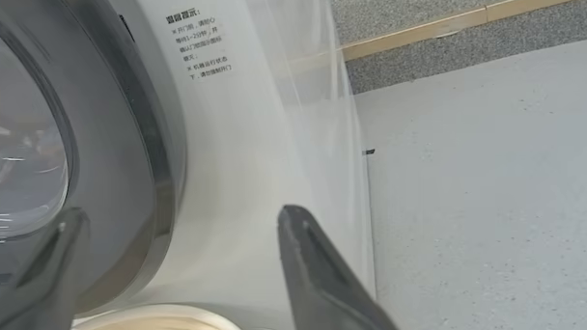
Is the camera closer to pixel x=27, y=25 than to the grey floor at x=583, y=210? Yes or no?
Yes.
